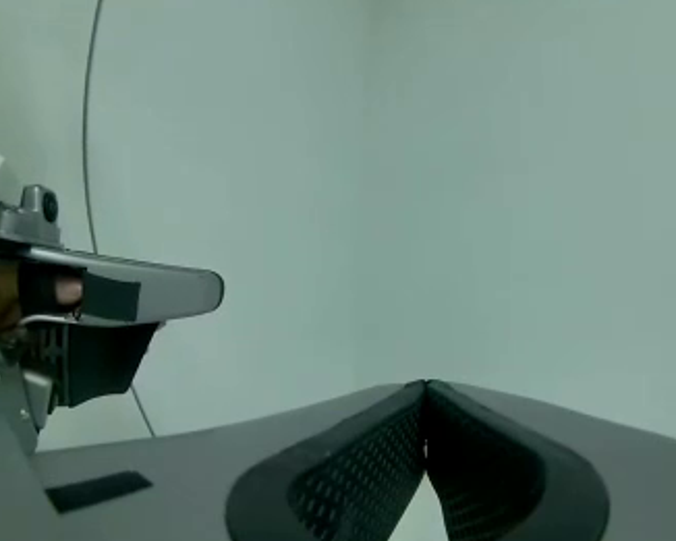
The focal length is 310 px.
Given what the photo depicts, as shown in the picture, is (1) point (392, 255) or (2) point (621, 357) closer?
(2) point (621, 357)

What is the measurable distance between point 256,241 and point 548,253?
0.687 m

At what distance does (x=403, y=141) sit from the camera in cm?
88.4

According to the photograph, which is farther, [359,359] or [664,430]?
[359,359]

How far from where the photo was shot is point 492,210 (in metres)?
0.726

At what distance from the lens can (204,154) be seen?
58.3 centimetres

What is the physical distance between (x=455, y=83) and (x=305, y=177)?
1.656ft

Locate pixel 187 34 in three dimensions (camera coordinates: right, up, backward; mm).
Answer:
(-309, 421, -495)

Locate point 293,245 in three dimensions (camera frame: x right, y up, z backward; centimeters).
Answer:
(-11.0, 6.0, -78.9)

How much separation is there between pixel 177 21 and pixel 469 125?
72.5 centimetres

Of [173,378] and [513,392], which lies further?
[513,392]

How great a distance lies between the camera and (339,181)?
2.908 feet

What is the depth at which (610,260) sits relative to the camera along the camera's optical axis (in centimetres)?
54.3

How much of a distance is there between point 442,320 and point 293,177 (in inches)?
21.82

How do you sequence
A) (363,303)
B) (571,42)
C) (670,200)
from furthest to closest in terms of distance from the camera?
(363,303) > (571,42) > (670,200)

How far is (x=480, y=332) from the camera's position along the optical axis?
2.559 ft

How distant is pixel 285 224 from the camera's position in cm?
75.8

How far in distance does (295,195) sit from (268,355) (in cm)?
38.4

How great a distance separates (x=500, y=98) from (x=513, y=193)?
271mm

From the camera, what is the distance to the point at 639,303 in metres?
0.505

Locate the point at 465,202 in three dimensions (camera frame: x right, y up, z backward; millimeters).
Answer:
(337, 183, -774)

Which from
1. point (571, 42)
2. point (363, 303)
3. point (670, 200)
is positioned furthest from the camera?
point (363, 303)

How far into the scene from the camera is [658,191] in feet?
1.471
